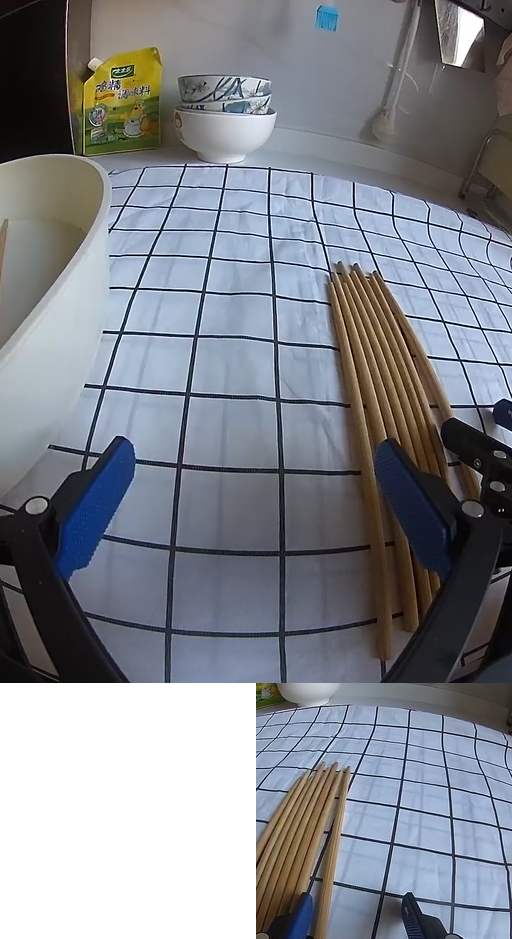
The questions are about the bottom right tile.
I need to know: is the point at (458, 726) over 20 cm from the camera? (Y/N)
Y
